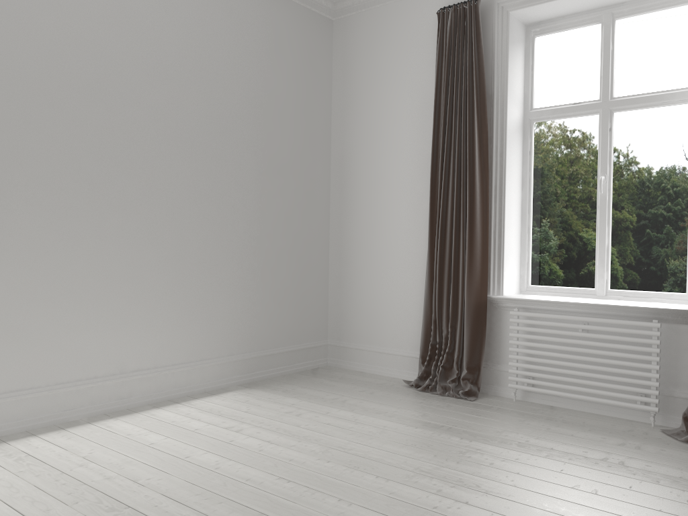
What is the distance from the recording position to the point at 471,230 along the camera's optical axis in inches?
159

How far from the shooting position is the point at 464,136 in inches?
160

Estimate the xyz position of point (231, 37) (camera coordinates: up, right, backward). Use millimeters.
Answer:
(1531, -783, -4146)

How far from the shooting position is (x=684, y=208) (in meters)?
3.67

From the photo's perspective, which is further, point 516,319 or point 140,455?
point 516,319

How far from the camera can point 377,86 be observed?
4700mm

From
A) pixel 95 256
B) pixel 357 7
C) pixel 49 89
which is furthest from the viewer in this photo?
pixel 357 7

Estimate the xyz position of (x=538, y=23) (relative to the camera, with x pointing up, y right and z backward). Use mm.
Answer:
(1661, 1380, -4226)

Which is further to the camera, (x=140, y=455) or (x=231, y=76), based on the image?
(x=231, y=76)

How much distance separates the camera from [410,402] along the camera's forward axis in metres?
3.84

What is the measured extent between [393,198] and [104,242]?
2145mm

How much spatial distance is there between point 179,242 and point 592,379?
8.97 feet

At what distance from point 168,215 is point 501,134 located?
7.48 ft

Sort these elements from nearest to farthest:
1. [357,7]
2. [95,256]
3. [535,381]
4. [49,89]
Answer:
[49,89]
[95,256]
[535,381]
[357,7]

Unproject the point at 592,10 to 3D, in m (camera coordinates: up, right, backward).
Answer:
(1.66, 1.67, -4.00)

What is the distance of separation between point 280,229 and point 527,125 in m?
1.96

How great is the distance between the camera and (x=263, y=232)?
4.42m

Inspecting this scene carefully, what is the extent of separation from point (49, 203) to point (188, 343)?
4.10ft

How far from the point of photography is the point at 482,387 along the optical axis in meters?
4.12

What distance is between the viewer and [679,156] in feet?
12.1

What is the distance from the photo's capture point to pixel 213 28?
4.03 m

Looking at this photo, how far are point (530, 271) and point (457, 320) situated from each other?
662 mm

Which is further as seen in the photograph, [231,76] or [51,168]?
[231,76]
